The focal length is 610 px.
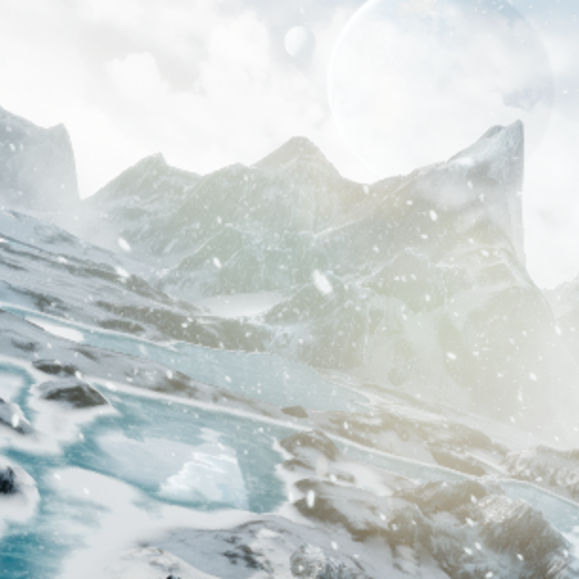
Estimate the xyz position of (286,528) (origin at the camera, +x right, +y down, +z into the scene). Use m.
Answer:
(0.06, 3.02, 8.22)

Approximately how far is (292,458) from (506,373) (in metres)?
33.4

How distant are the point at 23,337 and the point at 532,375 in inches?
1418

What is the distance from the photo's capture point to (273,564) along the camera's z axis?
6.78 meters

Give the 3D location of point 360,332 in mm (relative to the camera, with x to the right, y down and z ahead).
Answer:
(5017, 2789, 40526)

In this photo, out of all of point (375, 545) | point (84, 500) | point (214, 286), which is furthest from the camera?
point (214, 286)

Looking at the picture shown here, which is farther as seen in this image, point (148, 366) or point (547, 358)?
point (547, 358)

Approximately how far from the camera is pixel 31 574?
6.19 m

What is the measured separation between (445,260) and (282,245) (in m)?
15.8

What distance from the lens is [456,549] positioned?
864cm

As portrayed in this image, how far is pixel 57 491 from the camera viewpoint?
7922 mm

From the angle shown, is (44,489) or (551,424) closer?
(44,489)

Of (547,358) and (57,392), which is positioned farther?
(547,358)

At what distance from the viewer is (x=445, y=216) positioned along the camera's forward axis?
6342cm

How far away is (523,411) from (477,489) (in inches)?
1289

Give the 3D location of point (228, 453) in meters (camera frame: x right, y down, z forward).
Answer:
(-1.05, 3.17, 12.73)

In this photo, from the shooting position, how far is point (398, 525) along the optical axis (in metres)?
8.80

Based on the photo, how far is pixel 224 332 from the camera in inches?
1255

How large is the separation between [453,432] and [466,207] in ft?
145

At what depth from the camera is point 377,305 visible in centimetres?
4511

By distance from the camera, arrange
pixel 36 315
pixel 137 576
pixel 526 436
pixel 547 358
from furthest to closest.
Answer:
1. pixel 547 358
2. pixel 526 436
3. pixel 36 315
4. pixel 137 576

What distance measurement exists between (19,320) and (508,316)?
36434 mm

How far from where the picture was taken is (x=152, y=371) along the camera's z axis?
50.2 ft
